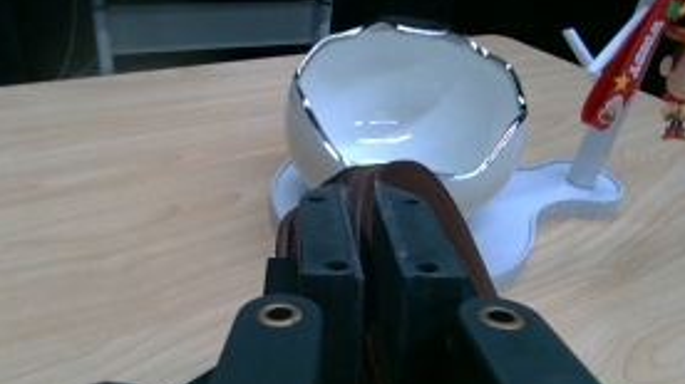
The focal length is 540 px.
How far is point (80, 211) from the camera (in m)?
0.334
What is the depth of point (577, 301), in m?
0.304
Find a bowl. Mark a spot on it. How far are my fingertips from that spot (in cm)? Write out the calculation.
Where the fingertips would meet: at (351, 236), depth ≈ 11.4 cm
Bowl: at (403, 95), depth ≈ 35.4 cm
Ahead = object depth - fingertip depth = 35.4 - 11.4 = 24.0 cm
Right of the fingertips ≈ 5.5 cm
Down from the fingertips ≈ -7.7 cm
Distance = √(ahead² + right² + down²) = √(24.0² + 5.5² + (-7.7)²) = 25.8 cm
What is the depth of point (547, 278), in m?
0.319
